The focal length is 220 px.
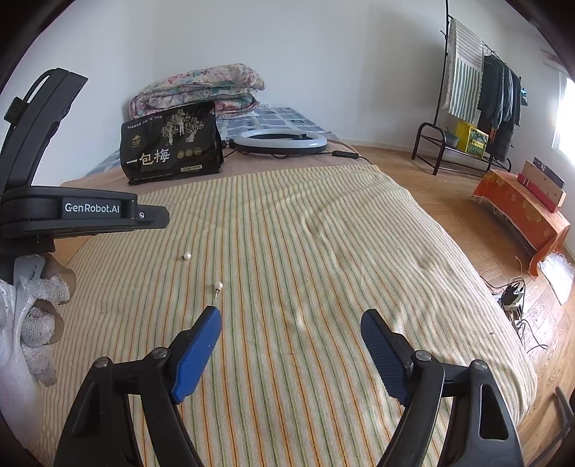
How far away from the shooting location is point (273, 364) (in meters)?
0.16

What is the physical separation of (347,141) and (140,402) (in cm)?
201.8

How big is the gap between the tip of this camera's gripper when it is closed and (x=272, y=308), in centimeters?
7.6

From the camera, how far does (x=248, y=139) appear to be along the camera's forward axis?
1.578 ft

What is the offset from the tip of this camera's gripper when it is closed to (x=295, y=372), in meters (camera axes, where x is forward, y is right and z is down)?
(0.026, 0.004, 0.060)

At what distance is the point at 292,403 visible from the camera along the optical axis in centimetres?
13.6

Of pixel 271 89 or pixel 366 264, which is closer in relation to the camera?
pixel 366 264

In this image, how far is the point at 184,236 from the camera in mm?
266

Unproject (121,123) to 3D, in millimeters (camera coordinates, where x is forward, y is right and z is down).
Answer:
(780, -895, -673)

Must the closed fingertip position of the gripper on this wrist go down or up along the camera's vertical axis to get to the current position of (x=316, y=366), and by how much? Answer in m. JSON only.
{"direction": "down", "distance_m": 0.057}

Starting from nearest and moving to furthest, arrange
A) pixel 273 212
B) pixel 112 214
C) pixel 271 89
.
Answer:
pixel 112 214 < pixel 273 212 < pixel 271 89

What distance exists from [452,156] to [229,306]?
257.9 cm

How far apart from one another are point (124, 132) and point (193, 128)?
17.8 cm

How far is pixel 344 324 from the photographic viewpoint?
18.8 cm

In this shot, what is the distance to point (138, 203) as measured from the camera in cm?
33.3

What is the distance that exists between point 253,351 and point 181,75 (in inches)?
50.29

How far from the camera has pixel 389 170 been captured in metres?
1.36

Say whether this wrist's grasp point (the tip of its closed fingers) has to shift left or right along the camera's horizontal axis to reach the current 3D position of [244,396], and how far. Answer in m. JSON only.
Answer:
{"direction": "left", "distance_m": 0.035}

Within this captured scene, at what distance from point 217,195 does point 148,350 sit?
0.26m

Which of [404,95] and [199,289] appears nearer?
[199,289]

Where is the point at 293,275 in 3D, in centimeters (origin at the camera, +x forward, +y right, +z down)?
(23.0, 0.5, 2.7)

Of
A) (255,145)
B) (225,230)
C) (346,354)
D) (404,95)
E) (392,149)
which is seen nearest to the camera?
(346,354)

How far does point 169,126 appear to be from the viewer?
358 mm

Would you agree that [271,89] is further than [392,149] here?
No

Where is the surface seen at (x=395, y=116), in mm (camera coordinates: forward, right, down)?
(1568, 969, -1206)

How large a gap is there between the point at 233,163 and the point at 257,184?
13.7 cm

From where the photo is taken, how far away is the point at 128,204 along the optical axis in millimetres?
96
